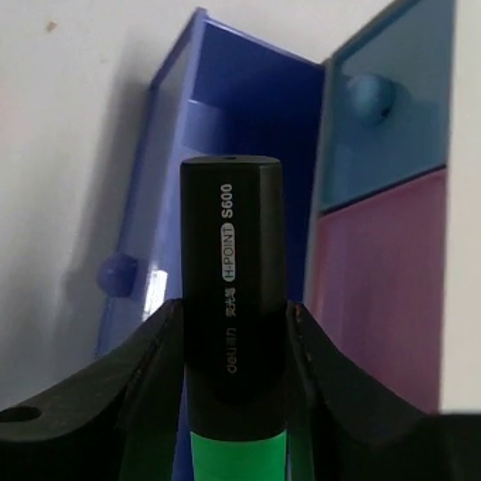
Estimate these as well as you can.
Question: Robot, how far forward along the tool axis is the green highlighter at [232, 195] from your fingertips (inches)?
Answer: About 0.4 in, forward only.

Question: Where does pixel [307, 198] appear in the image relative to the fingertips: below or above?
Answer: Pixel [307, 198] appears above the fingertips in the image.

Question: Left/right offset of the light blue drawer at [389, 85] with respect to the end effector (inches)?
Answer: From here, 2.1 in right.

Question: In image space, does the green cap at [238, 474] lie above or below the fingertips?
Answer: The green cap at [238, 474] appears below the fingertips in the picture.

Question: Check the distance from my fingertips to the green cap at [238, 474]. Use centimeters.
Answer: The gap is 4.0 cm.

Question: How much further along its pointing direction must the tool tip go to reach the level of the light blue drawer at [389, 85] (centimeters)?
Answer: Roughly 9.8 cm.

